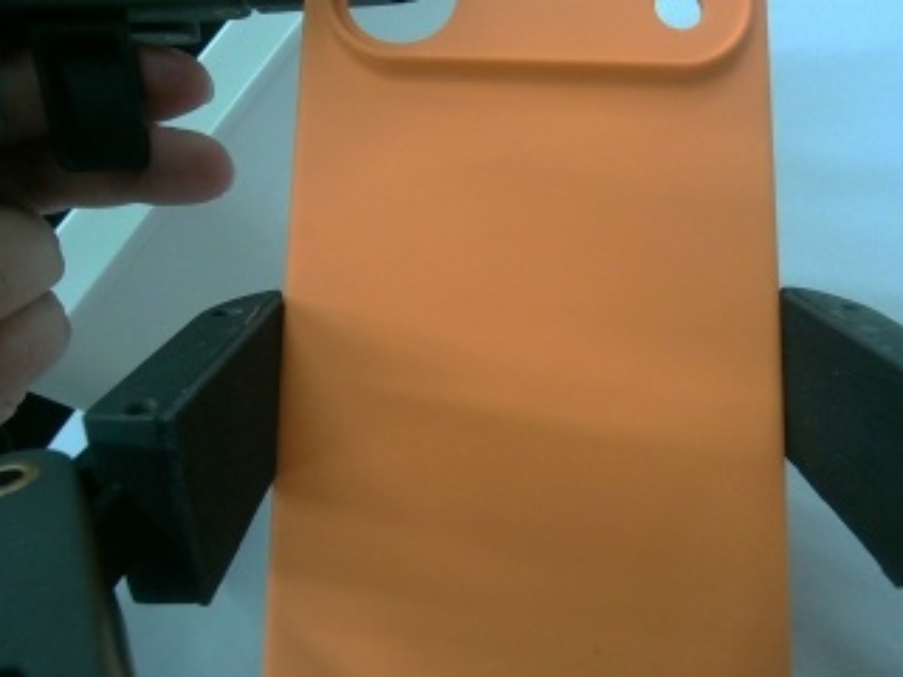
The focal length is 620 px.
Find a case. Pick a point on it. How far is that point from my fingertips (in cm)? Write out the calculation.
Where the fingertips would meet: at (533, 374), depth ≈ 11.2 cm
Case: at (529, 368), depth ≈ 8.8 cm
Forward = object depth - fingertip depth = 8.8 - 11.2 = -2.4 cm
Right of the fingertips ≈ -0.2 cm
Down from the fingertips ≈ -0.2 cm
Distance = √(forward² + right² + down²) = √((-2.4)² + (-0.2)² + (-0.2)²) = 2.4 cm
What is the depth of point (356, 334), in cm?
8.9
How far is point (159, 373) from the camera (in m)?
0.070
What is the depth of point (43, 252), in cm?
12.9
